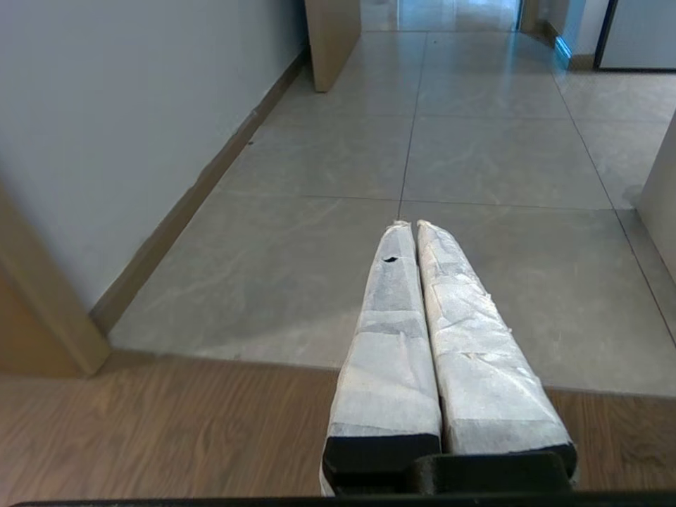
Please determine how far apart pixel 287,436 and pixel 551,51 are. Measure in cm. Just the number.
236
Pick the nearer of pixel 287,436 and pixel 610,63.
pixel 287,436
depth from camera for pixel 265,220
Measure in cm. Just the number.
132
Could you check which is nearer to the camera, pixel 447,62 or pixel 84,124?
pixel 84,124
Report the depth value at pixel 632,70. Measure in cm. Just the number.
200
How far back from the lens is pixel 551,51, in cm? Just the number.
231
